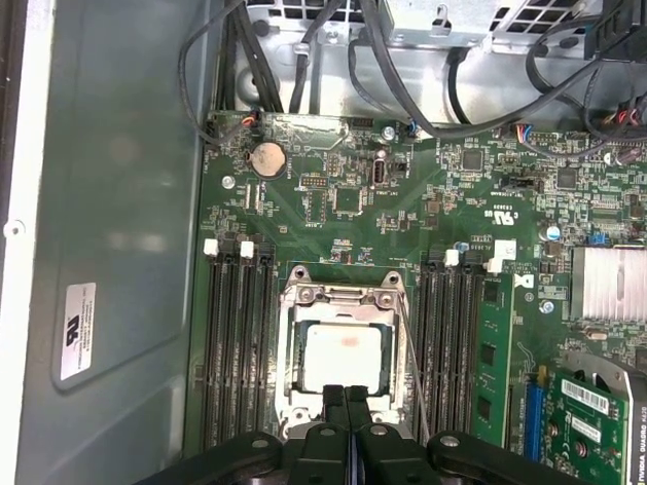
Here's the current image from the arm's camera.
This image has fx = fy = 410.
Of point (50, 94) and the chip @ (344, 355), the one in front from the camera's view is point (50, 94).
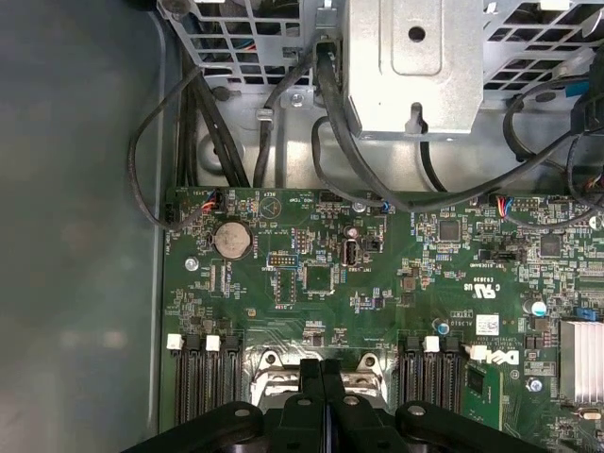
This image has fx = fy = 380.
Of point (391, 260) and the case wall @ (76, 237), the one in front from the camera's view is the case wall @ (76, 237).
